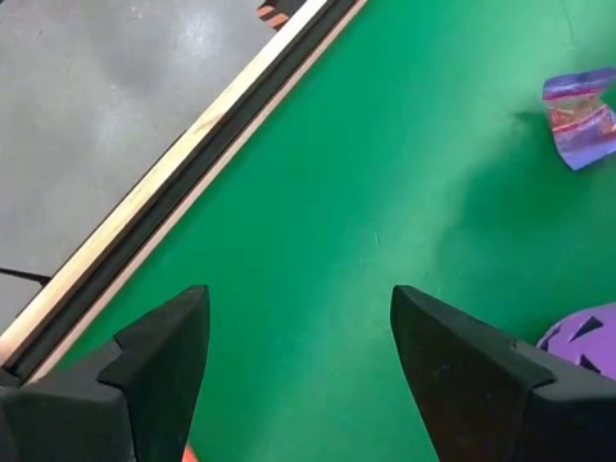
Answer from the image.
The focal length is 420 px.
### If the left and right halves of the photo were swapped, would the part of the purple bucket at (603, 338) end up in the left half? Return JSON.
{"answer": "yes"}

### Suppose the photo fades out column by column, beginning on the left. Is the purple bucket at (603, 338) gone before the middle of the picture? Return JSON.
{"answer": "no"}

